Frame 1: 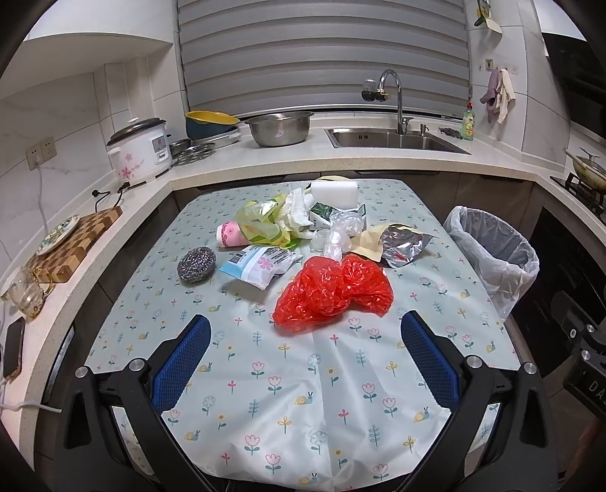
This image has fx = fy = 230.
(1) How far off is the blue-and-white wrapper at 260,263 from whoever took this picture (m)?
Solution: 0.336 m
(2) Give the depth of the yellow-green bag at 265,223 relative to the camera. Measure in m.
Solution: 0.351 m
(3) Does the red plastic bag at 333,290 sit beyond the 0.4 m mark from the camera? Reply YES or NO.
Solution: NO
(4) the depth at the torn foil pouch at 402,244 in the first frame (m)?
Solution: 0.359 m
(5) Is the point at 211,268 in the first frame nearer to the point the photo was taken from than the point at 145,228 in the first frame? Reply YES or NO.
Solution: YES
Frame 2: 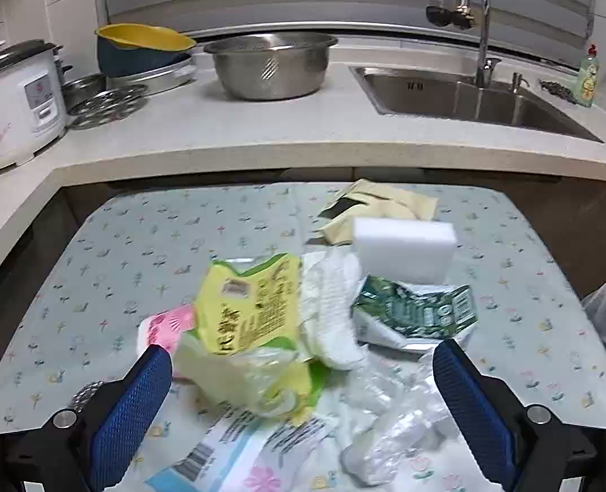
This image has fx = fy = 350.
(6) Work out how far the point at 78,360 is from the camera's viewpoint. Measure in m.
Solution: 0.291 m
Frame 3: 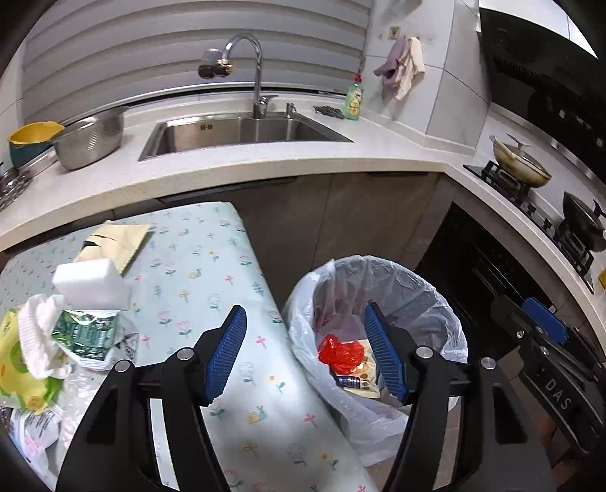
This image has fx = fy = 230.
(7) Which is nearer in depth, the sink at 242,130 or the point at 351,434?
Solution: the point at 351,434
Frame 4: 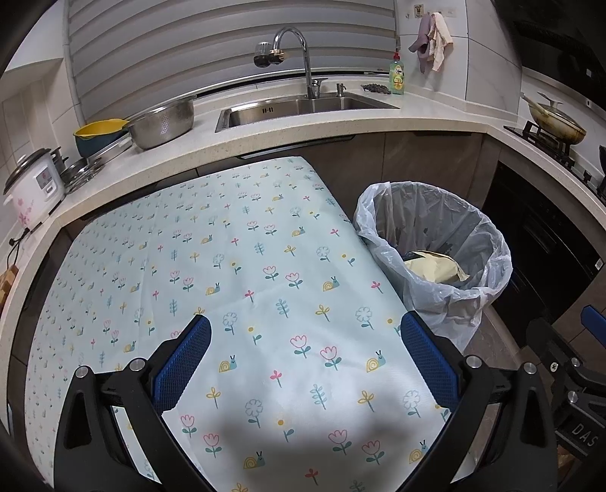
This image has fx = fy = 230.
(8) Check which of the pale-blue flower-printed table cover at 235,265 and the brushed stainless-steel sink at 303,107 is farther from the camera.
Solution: the brushed stainless-steel sink
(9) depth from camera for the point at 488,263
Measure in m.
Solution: 0.266 m
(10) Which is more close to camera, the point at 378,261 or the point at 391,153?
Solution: the point at 378,261
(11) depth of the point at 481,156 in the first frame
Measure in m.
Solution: 0.702 m
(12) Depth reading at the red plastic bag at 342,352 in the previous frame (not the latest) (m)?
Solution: 0.412 m
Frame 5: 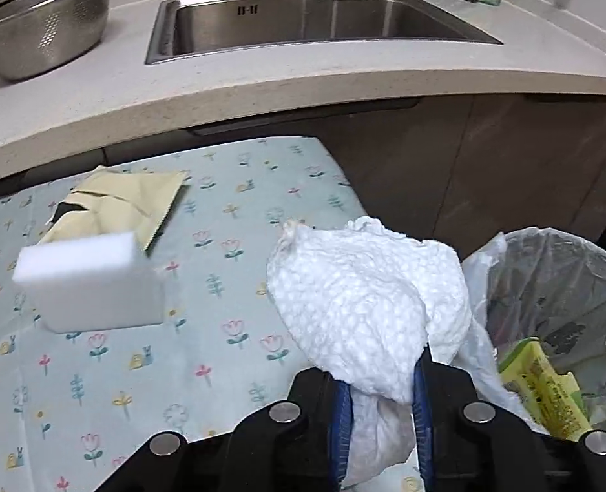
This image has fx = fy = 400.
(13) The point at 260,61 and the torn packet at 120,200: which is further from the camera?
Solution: the point at 260,61
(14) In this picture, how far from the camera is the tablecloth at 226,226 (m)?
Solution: 0.347 m
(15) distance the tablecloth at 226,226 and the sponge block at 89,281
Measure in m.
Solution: 0.139 m
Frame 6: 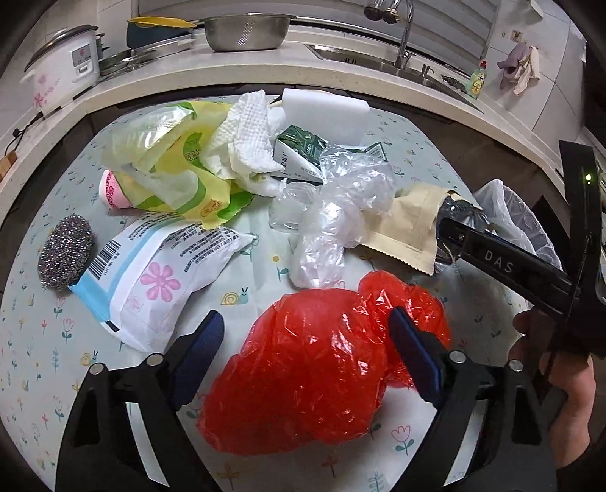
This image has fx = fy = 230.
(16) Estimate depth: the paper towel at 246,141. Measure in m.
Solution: 0.162 m
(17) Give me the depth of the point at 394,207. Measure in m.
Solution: 0.167 m
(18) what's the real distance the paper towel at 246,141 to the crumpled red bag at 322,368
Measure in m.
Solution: 0.159 m
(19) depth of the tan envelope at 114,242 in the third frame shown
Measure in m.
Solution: 0.264 m
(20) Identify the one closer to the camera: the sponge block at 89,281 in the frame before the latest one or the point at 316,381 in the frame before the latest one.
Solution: the point at 316,381 in the frame before the latest one
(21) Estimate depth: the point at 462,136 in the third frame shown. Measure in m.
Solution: 0.878 m
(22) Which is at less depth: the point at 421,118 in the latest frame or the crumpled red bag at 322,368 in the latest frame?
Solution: the crumpled red bag at 322,368 in the latest frame
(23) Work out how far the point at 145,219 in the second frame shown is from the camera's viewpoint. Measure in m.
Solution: 0.476 m
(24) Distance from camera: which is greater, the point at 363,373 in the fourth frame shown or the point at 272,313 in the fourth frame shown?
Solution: the point at 272,313 in the fourth frame shown
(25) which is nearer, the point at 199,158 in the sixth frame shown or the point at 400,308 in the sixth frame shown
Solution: the point at 400,308 in the sixth frame shown
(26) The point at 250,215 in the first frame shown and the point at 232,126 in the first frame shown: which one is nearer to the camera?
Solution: the point at 250,215 in the first frame shown
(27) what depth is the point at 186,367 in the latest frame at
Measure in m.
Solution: 0.071 m
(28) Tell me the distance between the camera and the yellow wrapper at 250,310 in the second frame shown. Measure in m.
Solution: 0.247 m
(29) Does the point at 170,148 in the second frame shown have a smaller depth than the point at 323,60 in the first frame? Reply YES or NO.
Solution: YES
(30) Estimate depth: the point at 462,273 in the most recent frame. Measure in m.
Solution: 0.190 m
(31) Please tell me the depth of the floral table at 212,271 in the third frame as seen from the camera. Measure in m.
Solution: 0.297 m
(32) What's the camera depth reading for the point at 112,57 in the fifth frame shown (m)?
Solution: 0.484 m
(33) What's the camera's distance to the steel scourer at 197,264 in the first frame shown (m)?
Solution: 0.363 m
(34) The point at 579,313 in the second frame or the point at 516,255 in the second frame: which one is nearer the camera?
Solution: the point at 579,313 in the second frame
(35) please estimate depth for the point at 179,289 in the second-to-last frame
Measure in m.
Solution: 0.302 m
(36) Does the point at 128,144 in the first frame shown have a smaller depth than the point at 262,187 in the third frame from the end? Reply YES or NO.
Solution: NO
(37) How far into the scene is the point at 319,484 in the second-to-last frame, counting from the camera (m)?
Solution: 0.066 m
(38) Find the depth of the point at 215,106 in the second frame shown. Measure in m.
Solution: 0.625 m
